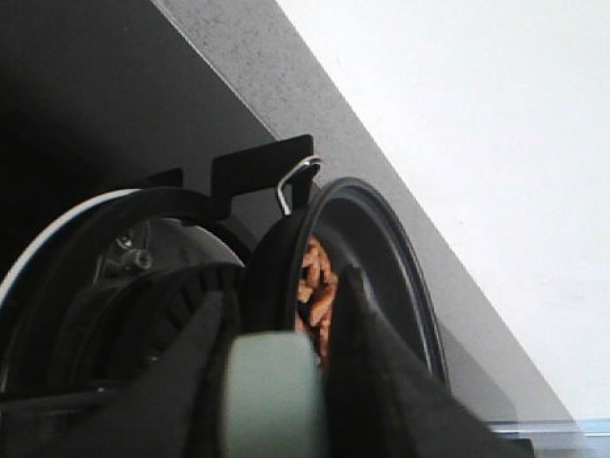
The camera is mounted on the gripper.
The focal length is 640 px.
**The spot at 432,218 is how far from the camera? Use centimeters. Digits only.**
64.1

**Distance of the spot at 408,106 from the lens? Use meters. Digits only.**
0.502

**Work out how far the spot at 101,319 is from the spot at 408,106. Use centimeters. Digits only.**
35.5

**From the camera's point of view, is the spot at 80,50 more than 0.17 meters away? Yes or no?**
Yes

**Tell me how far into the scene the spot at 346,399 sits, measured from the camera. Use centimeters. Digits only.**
10.1

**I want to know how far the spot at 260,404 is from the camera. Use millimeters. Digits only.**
95

